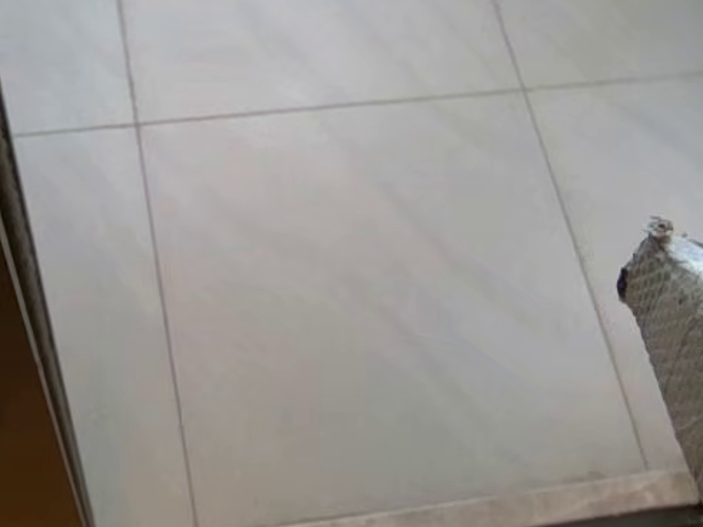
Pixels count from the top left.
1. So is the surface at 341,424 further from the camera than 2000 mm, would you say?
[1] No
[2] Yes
[1] No
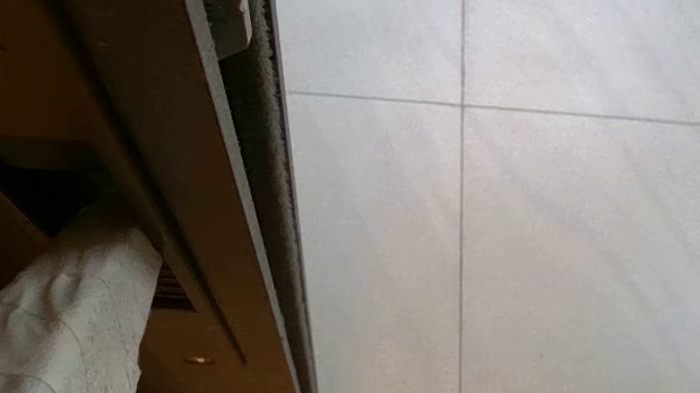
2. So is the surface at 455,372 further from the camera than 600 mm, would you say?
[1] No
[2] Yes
[2] Yes
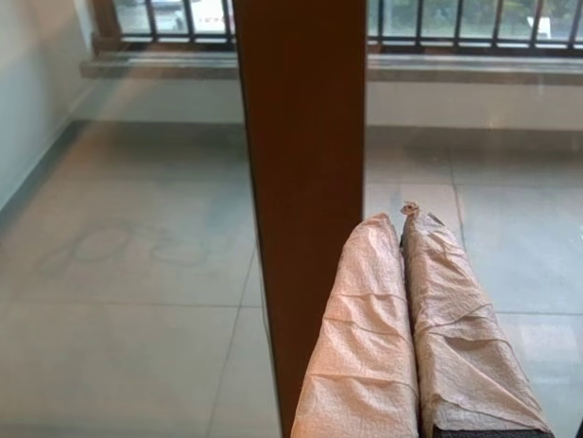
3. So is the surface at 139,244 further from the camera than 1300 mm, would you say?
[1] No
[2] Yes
[1] No
